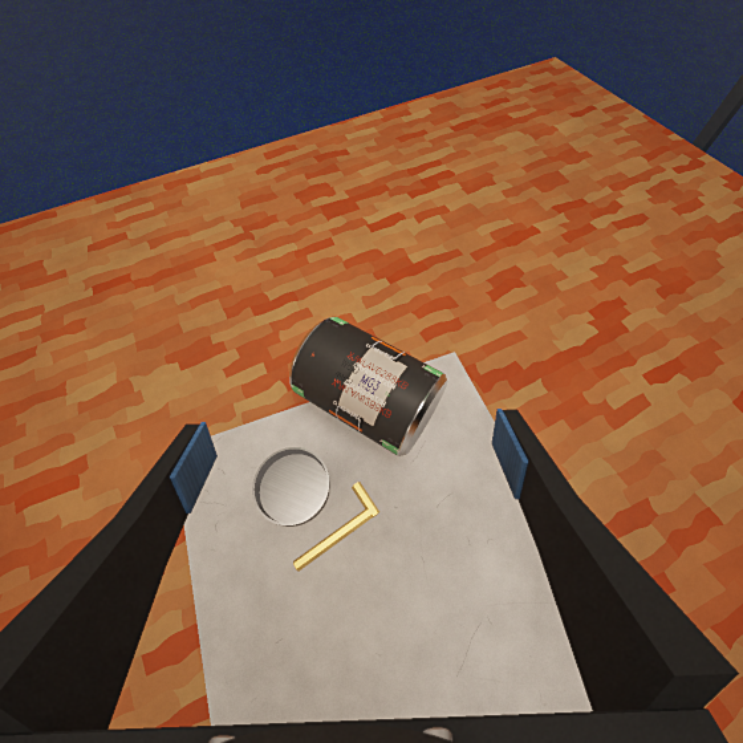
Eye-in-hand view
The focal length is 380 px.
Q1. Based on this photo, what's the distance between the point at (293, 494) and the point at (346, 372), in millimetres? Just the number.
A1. 111

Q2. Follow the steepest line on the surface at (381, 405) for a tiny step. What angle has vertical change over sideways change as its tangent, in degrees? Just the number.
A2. 35

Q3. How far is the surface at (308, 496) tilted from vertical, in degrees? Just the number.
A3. 90

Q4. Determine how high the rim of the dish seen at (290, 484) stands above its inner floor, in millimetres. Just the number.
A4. 13

